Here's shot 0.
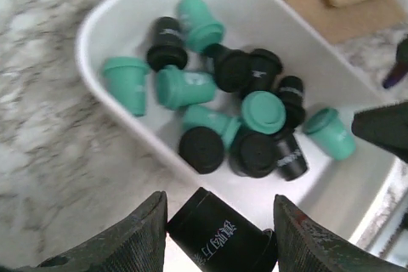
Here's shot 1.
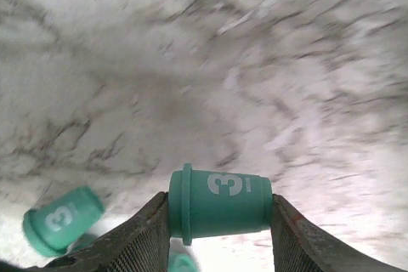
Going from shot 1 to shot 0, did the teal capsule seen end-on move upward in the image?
yes
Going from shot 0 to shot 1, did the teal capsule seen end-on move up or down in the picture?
down
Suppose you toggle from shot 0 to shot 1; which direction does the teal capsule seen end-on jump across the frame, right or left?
left
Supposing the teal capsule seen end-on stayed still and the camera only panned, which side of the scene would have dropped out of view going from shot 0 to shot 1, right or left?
left
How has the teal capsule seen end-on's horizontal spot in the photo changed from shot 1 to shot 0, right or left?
right
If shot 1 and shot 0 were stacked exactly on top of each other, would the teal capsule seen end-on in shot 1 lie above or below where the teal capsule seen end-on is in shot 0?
below
